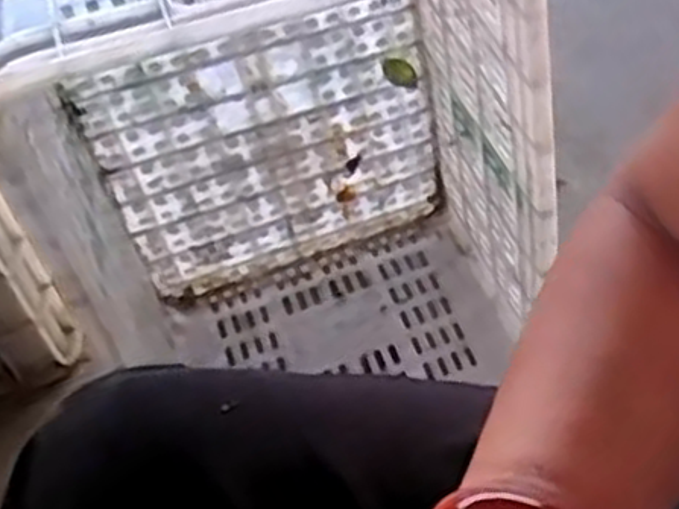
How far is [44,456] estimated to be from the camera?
0.507m

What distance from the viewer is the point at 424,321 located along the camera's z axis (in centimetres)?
107.0

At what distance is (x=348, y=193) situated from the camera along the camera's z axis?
3.587 feet

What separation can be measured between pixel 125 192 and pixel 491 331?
37.1 centimetres

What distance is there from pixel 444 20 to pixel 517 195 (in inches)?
6.37

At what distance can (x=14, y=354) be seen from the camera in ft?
3.627

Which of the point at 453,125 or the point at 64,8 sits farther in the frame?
the point at 453,125

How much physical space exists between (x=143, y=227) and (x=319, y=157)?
0.585ft

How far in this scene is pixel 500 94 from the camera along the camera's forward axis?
817 millimetres

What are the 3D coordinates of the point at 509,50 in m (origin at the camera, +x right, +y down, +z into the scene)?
(0.122, -0.148, 0.741)

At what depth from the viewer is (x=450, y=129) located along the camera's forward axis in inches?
39.34

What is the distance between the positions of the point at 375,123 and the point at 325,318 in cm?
20.7

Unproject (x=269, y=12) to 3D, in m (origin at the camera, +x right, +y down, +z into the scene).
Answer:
(-0.039, -0.143, 0.632)

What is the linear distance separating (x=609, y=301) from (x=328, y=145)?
0.703 m

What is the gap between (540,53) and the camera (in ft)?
2.258

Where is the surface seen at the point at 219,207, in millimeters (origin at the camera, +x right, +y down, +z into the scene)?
(-112, -47, 1070)

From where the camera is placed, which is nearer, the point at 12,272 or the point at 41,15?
the point at 41,15

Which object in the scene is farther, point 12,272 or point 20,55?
point 12,272

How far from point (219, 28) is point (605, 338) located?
35.6cm

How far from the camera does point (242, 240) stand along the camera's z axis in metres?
1.105

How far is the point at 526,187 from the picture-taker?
0.821 metres
